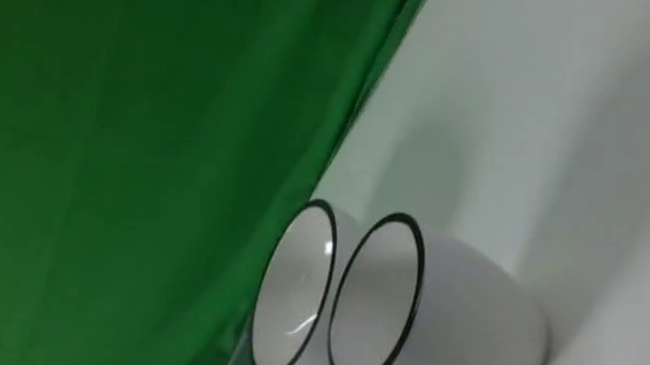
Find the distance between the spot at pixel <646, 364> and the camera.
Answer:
12.8 inches.
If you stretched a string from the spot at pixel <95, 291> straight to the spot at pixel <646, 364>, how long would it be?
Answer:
19.3 inches.
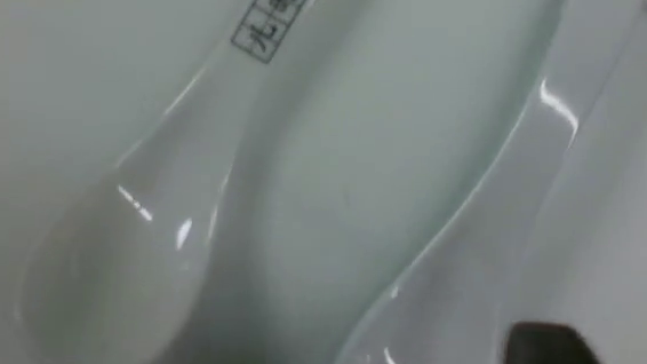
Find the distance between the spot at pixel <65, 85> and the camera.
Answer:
10.0 inches.
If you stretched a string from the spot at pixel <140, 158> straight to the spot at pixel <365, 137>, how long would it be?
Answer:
2.2 inches.
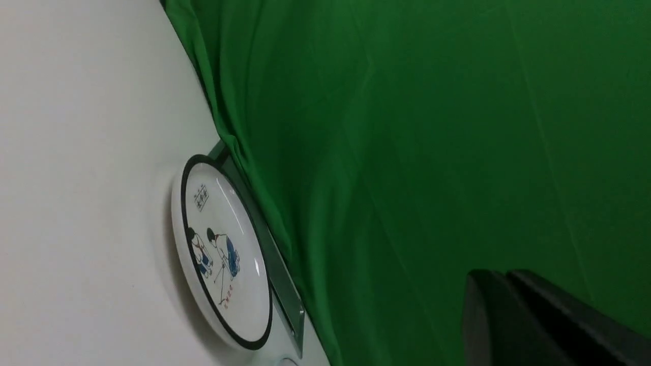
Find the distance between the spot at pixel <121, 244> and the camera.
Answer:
12.1 inches.
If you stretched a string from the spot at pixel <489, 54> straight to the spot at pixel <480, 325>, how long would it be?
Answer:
23.0 inches.
